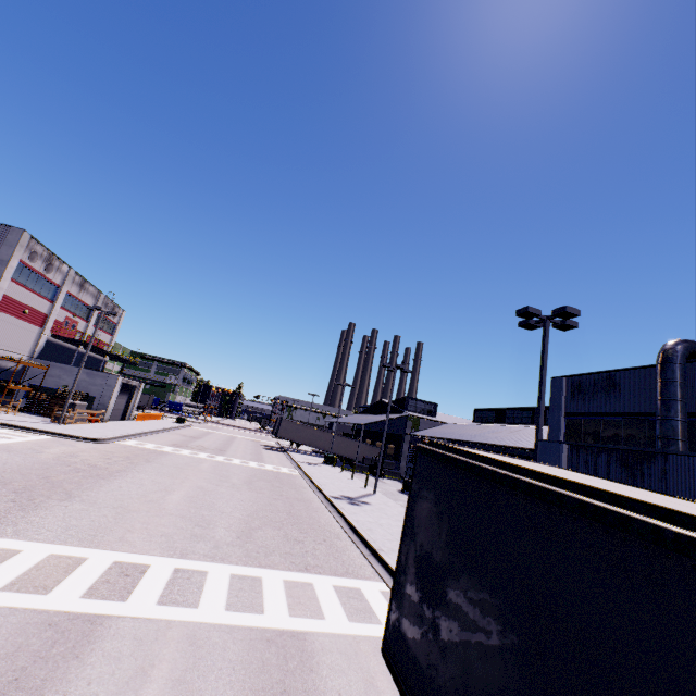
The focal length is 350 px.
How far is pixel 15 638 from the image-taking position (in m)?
5.49

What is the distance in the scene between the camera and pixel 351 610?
337 inches

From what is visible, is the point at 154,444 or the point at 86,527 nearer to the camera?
the point at 86,527

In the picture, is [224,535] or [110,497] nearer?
[224,535]

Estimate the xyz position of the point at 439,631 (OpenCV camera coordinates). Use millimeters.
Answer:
(959, 2957, 3633)

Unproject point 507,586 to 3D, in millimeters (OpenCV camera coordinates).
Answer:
(1355, 2030, 2959)

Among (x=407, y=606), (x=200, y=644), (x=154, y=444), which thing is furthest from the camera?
(x=154, y=444)

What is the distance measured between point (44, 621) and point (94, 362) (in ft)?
169

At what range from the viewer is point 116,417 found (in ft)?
131

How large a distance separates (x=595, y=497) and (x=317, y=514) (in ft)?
55.0

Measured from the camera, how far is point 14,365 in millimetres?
30312

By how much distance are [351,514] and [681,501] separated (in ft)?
52.3

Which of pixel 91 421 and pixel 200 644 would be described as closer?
pixel 200 644

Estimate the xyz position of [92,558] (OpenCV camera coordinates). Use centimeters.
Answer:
(-622, 513, 848)

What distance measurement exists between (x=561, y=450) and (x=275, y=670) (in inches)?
398

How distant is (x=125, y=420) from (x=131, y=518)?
36545mm

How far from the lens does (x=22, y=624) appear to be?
5820mm

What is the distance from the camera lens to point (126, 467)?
19047mm

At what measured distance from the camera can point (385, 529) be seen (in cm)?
1616

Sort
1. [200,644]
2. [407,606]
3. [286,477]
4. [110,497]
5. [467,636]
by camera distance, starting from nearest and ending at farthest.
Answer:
[467,636] < [407,606] < [200,644] < [110,497] < [286,477]

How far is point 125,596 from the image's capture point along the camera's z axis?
721 centimetres

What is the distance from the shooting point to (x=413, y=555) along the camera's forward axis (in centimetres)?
448

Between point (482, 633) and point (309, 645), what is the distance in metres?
5.39
